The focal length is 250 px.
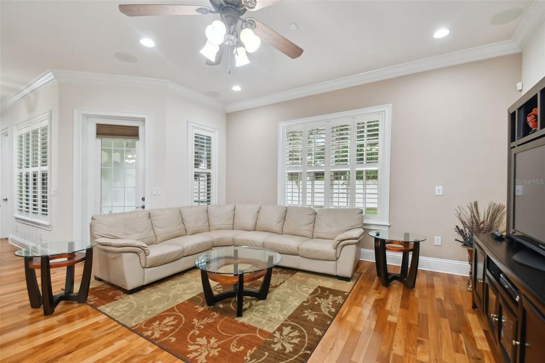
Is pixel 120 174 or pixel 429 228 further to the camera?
pixel 120 174

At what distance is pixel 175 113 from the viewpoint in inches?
177

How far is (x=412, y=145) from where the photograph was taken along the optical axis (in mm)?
3656

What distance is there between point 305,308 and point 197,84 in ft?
12.7

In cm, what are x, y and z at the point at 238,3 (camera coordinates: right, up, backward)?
(-26, 133, -188)

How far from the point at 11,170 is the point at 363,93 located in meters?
7.20

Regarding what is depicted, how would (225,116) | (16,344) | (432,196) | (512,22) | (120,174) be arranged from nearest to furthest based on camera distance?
(16,344)
(512,22)
(432,196)
(120,174)
(225,116)

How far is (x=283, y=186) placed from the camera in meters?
4.81

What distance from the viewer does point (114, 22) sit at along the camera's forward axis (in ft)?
8.79

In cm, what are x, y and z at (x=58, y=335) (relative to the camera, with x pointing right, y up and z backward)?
(-177, -127, -207)

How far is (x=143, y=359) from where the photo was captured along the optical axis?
5.91 feet

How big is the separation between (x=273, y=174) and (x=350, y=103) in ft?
6.16

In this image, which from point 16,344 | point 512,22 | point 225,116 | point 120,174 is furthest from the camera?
point 225,116

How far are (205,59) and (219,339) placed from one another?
3.33 metres

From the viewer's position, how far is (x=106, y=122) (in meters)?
4.13

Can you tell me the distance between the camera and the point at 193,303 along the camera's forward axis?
104 inches

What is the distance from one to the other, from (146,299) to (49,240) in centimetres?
268

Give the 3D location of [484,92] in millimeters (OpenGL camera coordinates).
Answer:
(2723, 1141, -3227)

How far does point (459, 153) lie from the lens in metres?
3.36

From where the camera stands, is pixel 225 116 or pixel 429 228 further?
pixel 225 116

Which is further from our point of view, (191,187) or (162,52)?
(191,187)

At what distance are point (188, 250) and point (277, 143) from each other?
8.36 ft

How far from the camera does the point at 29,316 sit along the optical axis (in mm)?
2357
